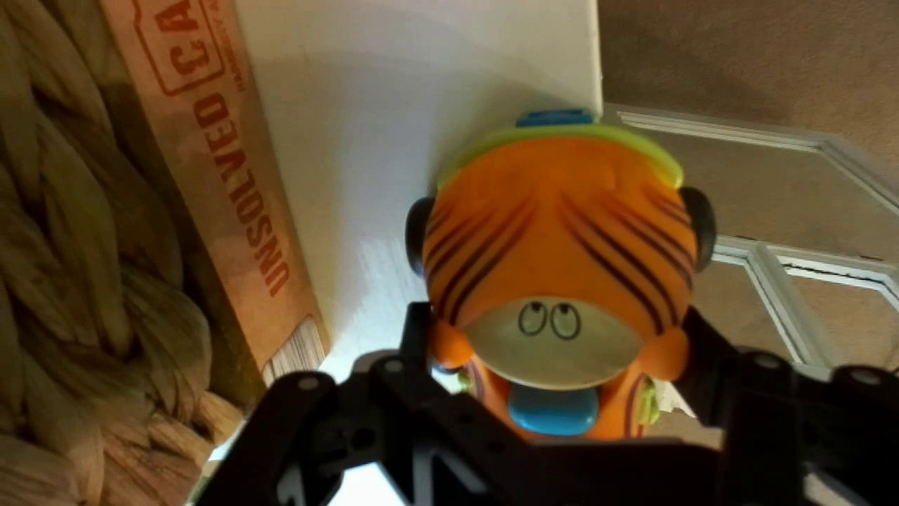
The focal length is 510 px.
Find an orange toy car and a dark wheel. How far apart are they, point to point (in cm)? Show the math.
Orange toy car: at (560, 237), depth ≈ 13.4 cm
Dark wheel: at (419, 211), depth ≈ 17.4 cm
Difference across the image ≈ 4.0 cm
Depth difference = 17.4 - 13.4 = 4.0 cm
Distance = √(difference across the image² + depth difference²) = √(4.0² + 4.0²) = 5.7 cm
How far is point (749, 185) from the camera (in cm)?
91.3
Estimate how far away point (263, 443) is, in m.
0.09
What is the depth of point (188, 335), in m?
0.13
